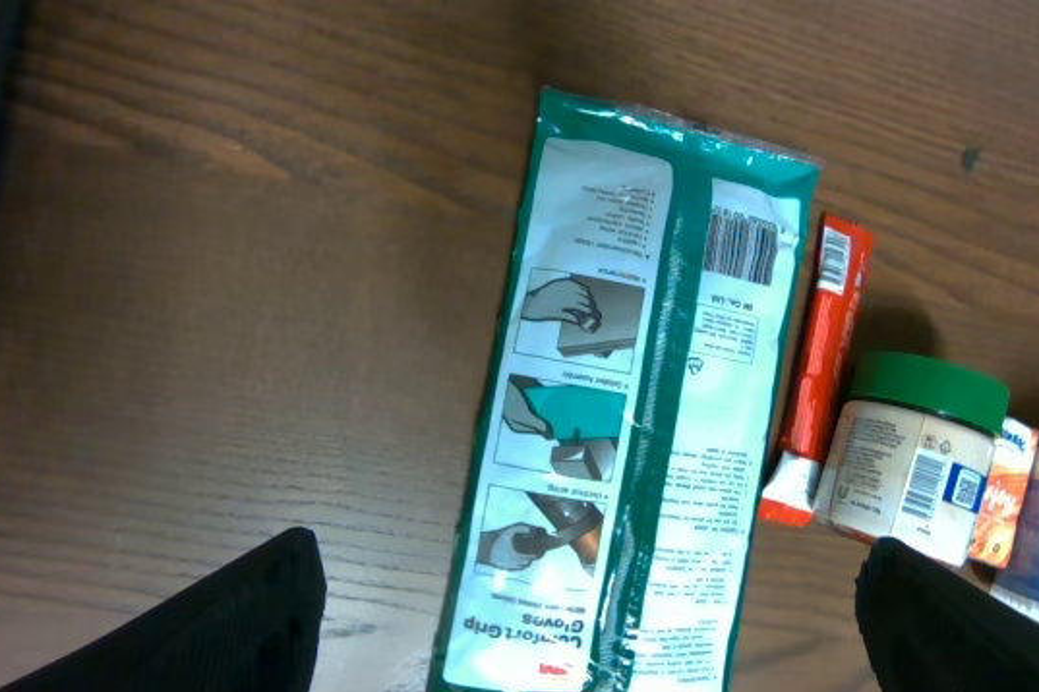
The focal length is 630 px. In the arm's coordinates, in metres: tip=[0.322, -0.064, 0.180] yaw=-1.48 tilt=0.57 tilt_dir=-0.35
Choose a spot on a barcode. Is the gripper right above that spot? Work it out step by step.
Barcode: pixel (742, 240)
Spot straight below the gripper: (482, 450)
Gap right in the picture ≈ 0.116 m
Gap up in the picture ≈ 0.096 m
Picture right, in the arm's axes = (cos(yaw), sin(yaw)) = (cos(-1.48), sin(-1.48)) = (0.091, -0.996)
Picture up, in the arm's axes = (-sin(yaw), cos(yaw)) = (0.996, 0.091)
Move = gap right × picture right + gap up × picture up = 0.116 × (0.091, -0.996) + 0.096 × (0.996, 0.091) = (0.106, -0.107) m
New position = tip + move = (0.322, -0.064) + (0.106, -0.107) = (0.428, -0.171) m
Distance to move = √(0.106² + (-0.107)²) = 0.151 m
Lined up (within 0.02 m)? 0.151 ≥ 0.02, so no
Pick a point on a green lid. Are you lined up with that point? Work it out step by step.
Green lid: pixel (931, 385)
Spot straight below the gripper: (482, 450)
Gap right in the picture ≈ 0.185 m
Gap up in the picture ≈ 0.029 m
Picture right, in the arm's axes = (cos(yaw), sin(yaw)) = (cos(-1.48), sin(-1.48)) = (0.091, -0.996)
Picture up, in the arm's axes = (-sin(yaw), cos(yaw)) = (0.996, 0.091)
Move = gap right × picture right + gap up × picture up = 0.185 × (0.091, -0.996) + 0.029 × (0.996, 0.091) = (0.046, -0.182) m
New position = tip + move = (0.322, -0.064) + (0.046, -0.182) = (0.368, -0.246) m
Distance to move = √(0.046² + (-0.182)²) = 0.188 m
Lined up (within 0.02 m)? 0.188 ≥ 0.02, so no
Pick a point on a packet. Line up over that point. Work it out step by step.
Packet: pixel (591, 602)
Spot straight below the gripper: (482, 450)
Gap right in the picture ≈ 0.046 m
Gap up in the picture ≈ -0.065 m
Picture right, in the arm's axes = (cos(yaw), sin(yaw)) = (cos(-1.48), sin(-1.48)) = (0.091, -0.996)
Picture up, in the arm's axes = (-sin(yaw), cos(yaw)) = (0.996, 0.091)
Move = gap right × picture right + gap up × picture up = 0.046 × (0.091, -0.996) + (-0.065) × (0.996, 0.091) = (-0.061, -0.052) m
New position = tip + move = (0.322, -0.064) + (-0.061, -0.052) = (0.261, -0.116) m
Distance to move = √((-0.061)² + (-0.052)²) = 0.080 m
Lined up already (within 0.02 m)? 0.080 ≥ 0.02, so no
